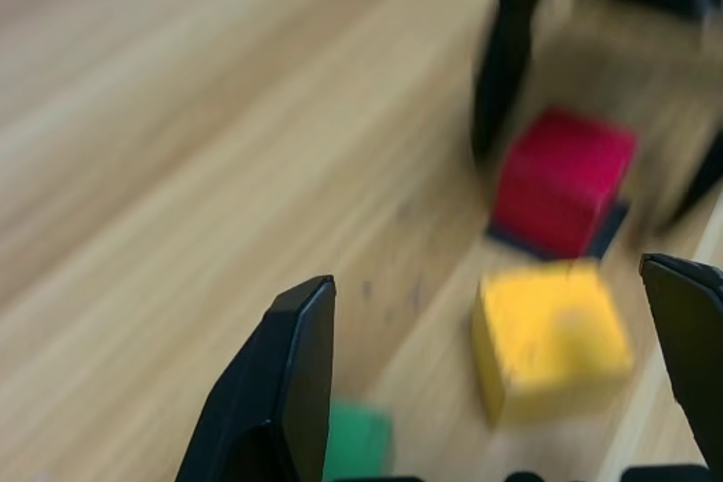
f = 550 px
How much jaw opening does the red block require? 4.3 cm
